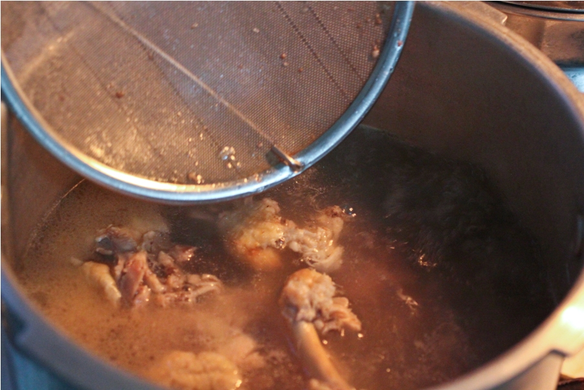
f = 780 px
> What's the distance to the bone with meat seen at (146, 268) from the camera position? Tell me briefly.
Around 361 mm.
